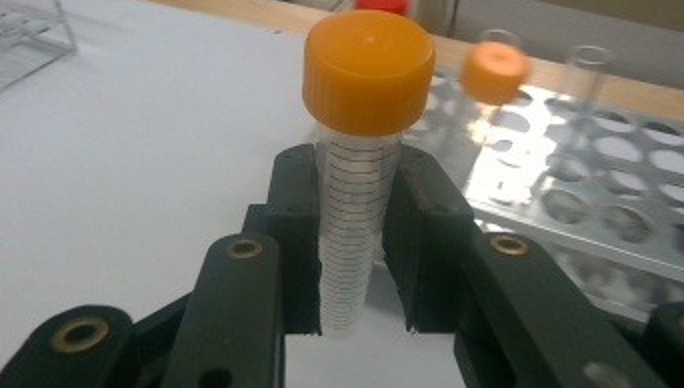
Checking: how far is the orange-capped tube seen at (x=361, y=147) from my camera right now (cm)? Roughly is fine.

8 centimetres or so.

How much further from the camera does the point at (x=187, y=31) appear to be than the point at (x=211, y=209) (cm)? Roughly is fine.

14 centimetres more distance.

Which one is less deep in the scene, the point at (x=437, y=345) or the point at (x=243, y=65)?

The point at (x=437, y=345) is closest.

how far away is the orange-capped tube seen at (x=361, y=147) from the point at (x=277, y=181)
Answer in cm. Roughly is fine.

roughly 2 centimetres

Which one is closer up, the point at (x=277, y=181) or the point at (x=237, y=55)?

The nearer one is the point at (x=277, y=181).

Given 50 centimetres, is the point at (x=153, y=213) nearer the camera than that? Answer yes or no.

yes

